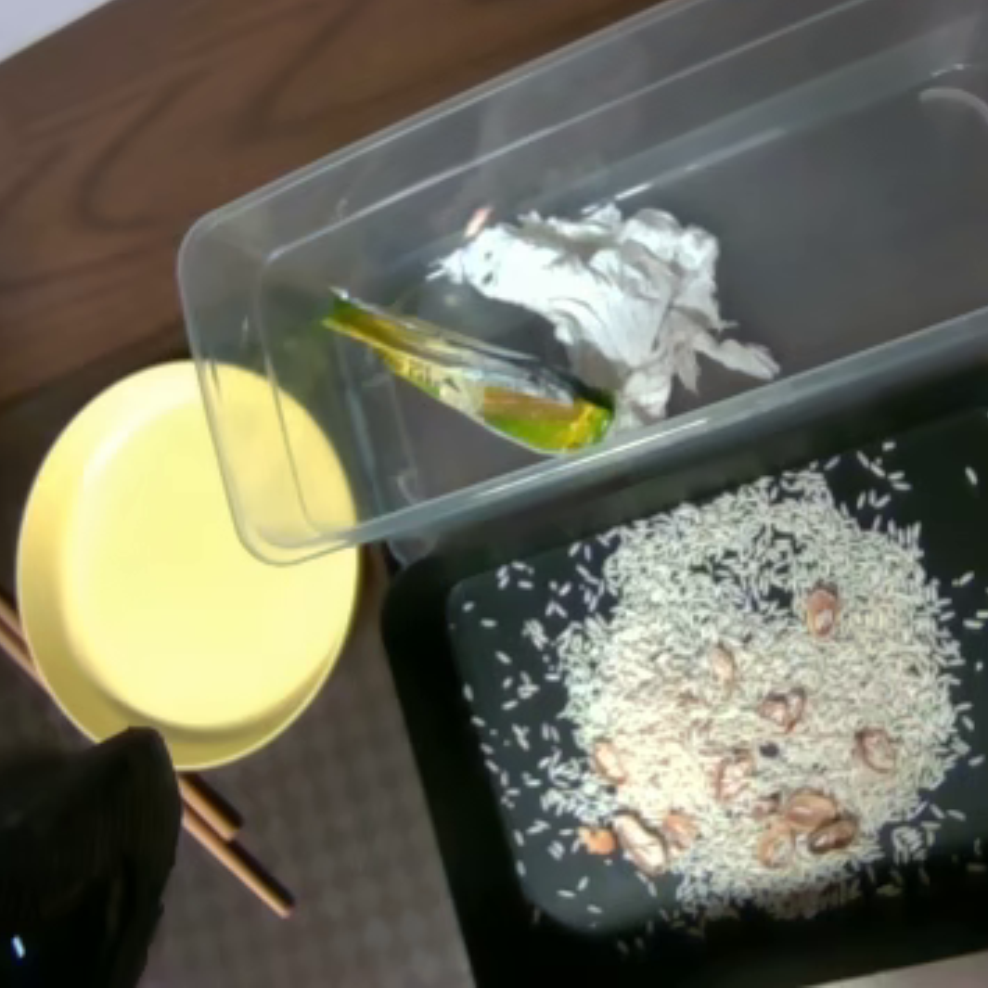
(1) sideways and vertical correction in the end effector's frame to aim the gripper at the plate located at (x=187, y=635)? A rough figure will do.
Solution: Left: 20 centimetres, down: 17 centimetres.
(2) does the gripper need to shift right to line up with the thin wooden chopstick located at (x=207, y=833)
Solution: No.
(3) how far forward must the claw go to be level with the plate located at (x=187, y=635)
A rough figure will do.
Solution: 29 centimetres.
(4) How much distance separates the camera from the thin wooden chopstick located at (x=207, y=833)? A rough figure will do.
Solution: 42 centimetres.
